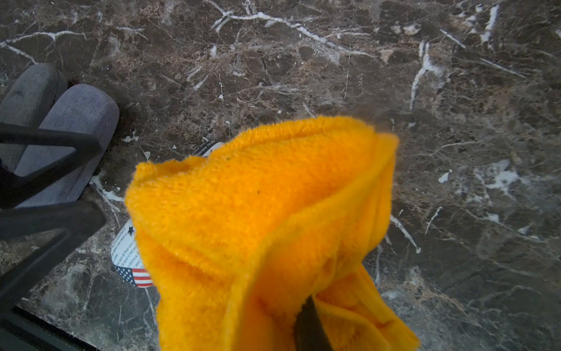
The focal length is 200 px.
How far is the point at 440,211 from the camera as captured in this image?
0.589ft

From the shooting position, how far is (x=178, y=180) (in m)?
0.07

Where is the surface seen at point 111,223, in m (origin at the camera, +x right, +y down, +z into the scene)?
(-0.200, 0.055, 0.233)

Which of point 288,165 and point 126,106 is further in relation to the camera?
point 126,106

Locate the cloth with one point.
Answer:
[258, 213]

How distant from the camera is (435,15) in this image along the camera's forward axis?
0.20 m

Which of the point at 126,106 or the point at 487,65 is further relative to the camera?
the point at 126,106

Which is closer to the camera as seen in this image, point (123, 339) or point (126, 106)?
point (123, 339)

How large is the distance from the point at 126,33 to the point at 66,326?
349 mm

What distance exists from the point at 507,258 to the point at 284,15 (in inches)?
12.37

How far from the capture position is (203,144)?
22.7cm

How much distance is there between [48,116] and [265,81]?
0.25 metres

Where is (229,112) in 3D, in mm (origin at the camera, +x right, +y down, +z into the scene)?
(-57, -67, 227)

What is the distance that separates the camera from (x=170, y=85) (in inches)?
9.68

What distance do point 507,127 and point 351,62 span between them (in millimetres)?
154

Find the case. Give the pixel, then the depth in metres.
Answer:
(128, 252), 0.186 metres

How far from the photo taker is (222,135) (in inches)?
8.85

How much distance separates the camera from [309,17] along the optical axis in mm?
227

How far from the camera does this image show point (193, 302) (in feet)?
0.26
